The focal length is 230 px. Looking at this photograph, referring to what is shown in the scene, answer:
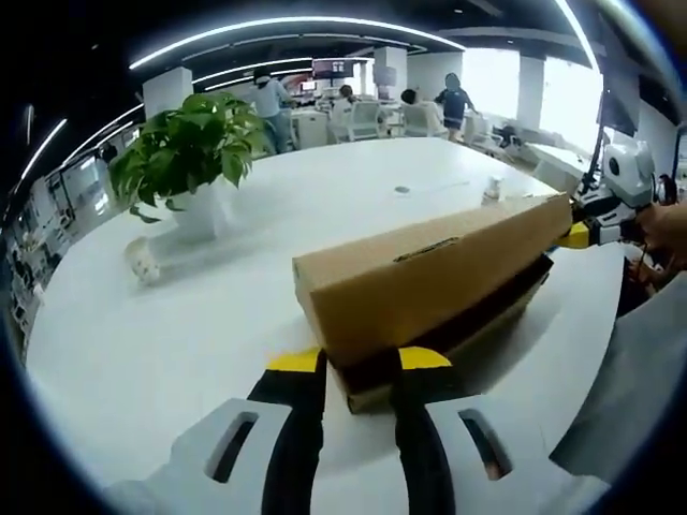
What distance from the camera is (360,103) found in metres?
2.505

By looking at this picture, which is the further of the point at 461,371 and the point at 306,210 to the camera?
the point at 306,210

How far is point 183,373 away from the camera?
0.199 m

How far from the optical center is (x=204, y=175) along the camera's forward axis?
0.340 meters

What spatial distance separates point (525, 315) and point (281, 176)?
0.735 m

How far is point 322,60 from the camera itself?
2.425 metres

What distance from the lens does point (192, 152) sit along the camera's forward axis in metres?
0.296

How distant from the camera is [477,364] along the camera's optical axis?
214 millimetres

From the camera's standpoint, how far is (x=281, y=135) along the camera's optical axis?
2.436 meters

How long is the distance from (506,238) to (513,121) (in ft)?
17.255

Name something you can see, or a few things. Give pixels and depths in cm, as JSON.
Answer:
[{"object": "potted plant", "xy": [194, 160], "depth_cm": 30.7}, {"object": "white table", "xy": [194, 333], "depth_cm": 25.0}, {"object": "brown cardboard shoe box", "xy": [430, 294], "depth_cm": 10.4}]

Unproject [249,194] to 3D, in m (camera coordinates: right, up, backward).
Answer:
(-0.298, 0.155, -0.593)

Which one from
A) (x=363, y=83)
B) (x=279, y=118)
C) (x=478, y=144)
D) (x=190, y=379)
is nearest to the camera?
(x=190, y=379)

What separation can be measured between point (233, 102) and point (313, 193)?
1.016ft

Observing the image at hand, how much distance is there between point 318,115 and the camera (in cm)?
270.3

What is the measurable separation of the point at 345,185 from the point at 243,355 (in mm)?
492

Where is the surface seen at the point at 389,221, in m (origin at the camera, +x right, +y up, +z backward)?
(0.072, 0.055, -0.451)
